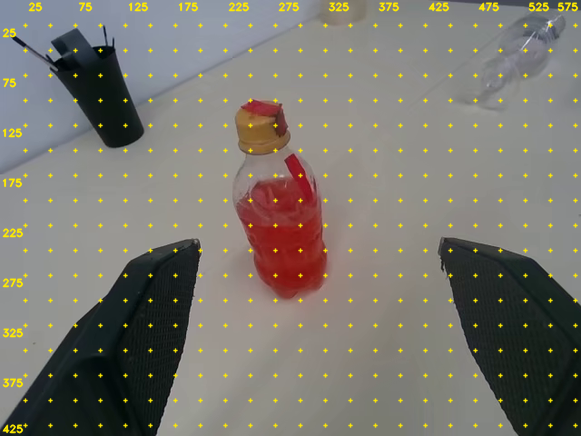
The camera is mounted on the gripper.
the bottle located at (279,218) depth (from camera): 22.6 cm
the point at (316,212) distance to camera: 24.2 cm
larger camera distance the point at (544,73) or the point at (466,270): The point at (544,73)
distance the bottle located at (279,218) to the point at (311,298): 8.7 cm
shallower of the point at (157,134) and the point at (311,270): The point at (311,270)
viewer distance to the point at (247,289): 29.5 cm
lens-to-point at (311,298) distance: 28.1 cm
